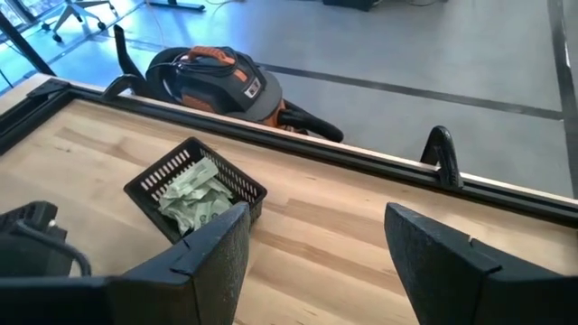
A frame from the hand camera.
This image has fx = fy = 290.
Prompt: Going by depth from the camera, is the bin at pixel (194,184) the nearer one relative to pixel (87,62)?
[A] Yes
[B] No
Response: [A] Yes

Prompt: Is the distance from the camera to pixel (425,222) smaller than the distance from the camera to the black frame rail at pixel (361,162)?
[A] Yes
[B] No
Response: [A] Yes

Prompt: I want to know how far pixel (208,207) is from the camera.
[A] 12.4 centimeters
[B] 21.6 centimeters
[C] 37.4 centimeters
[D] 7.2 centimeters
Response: [C] 37.4 centimeters

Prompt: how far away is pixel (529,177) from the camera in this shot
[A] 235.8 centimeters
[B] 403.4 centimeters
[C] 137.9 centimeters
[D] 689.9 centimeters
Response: [C] 137.9 centimeters

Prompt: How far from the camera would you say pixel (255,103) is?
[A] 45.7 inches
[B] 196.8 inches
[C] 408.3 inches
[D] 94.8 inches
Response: [A] 45.7 inches

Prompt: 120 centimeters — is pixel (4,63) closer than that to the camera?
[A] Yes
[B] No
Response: [B] No

